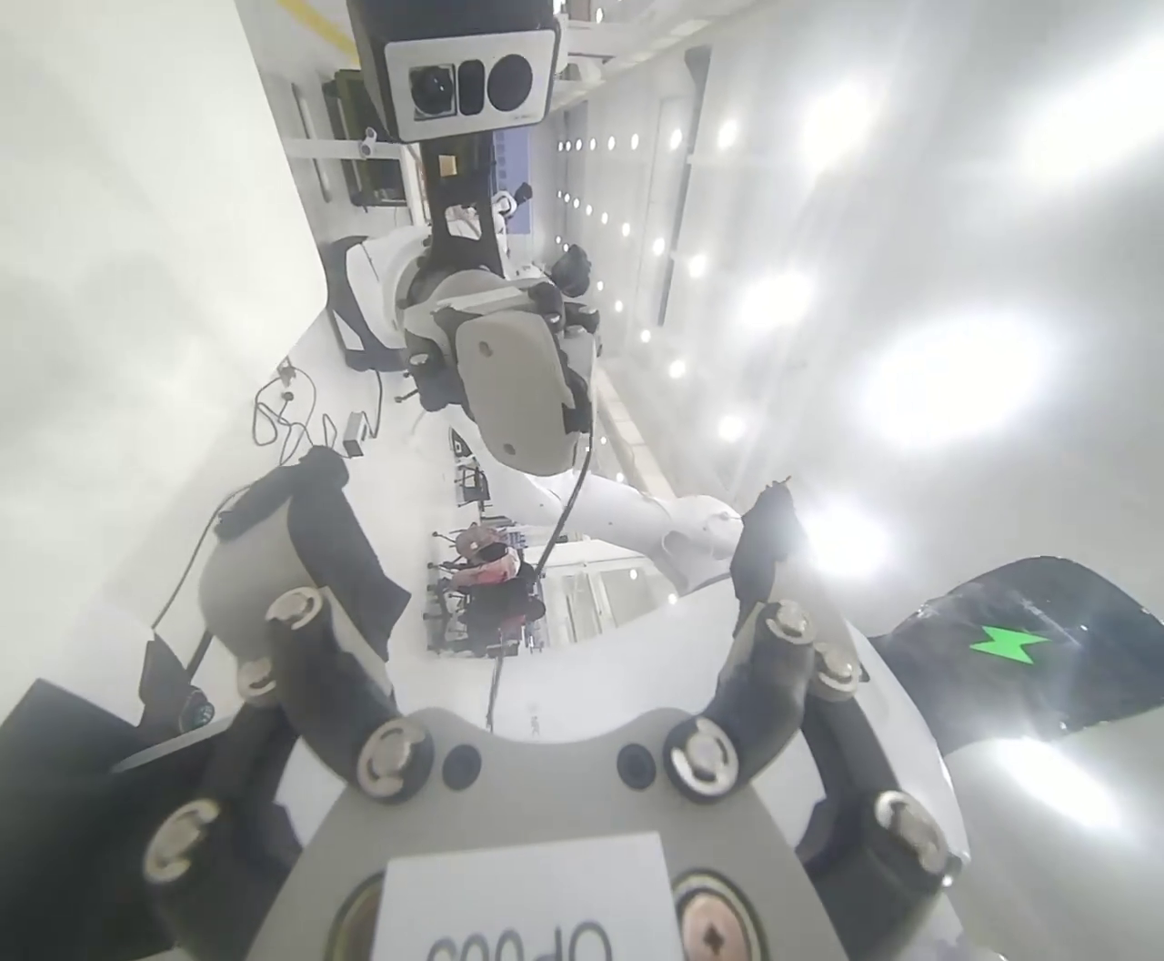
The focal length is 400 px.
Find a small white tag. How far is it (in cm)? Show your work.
Location: (596, 899)
Edges: (382, 897), (671, 897)
Size in the image = 671 − 382 = 289 px
Real size ≈ 3.3 cm
Distance from the camera = focal length × real size ÷ size in the image = 400 × 3.3 ÷ 289 = 4.6 cm
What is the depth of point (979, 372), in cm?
276.0
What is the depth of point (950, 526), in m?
2.942
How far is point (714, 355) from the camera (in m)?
4.846
